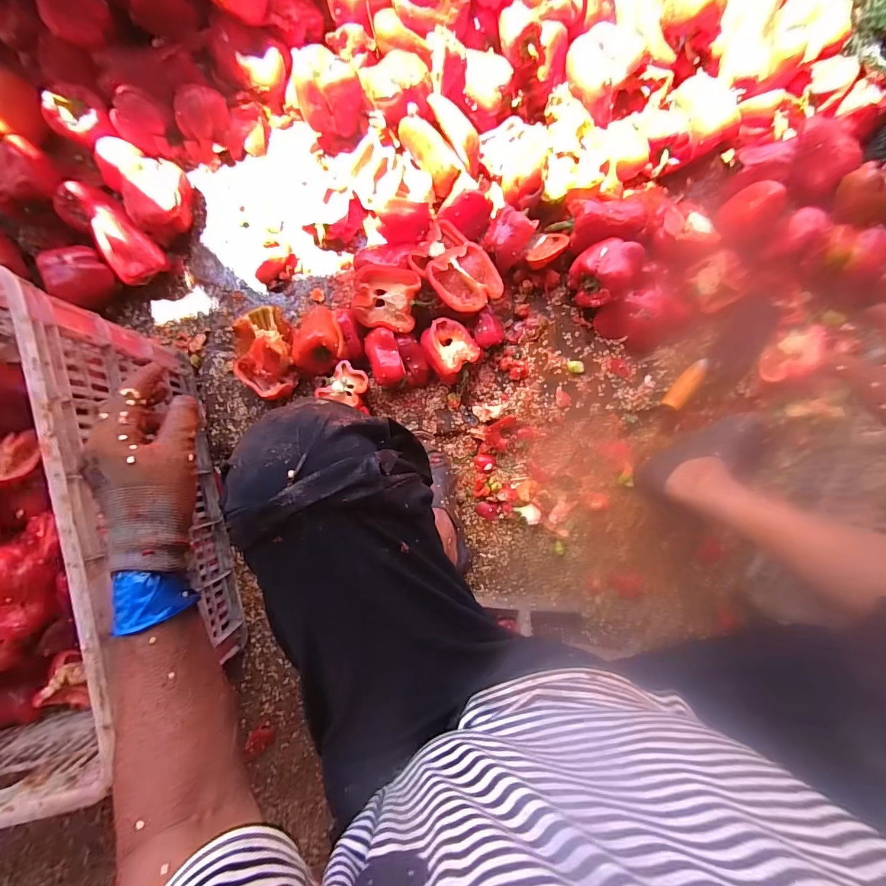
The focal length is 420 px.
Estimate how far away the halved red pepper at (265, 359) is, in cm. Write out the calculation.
Endpoints: (256, 307), (271, 401)
Physical size ≈ 14.5 cm
Size in the image = sqrt((271 - 256)^2 + (401 - 307)^2) = 95 px
Distance = focal length * physical size / size in the image = 420 * 14.5 / 95 = 64.1 cm
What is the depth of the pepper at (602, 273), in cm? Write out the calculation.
Endpoints: (568, 271), (642, 271)
Physical size ≈ 11.3 cm
Size in the image = 642 - 568 = 74 px
Distance = focal length * physical size / size in the image = 420 * 11.3 / 74 = 64.1 cm
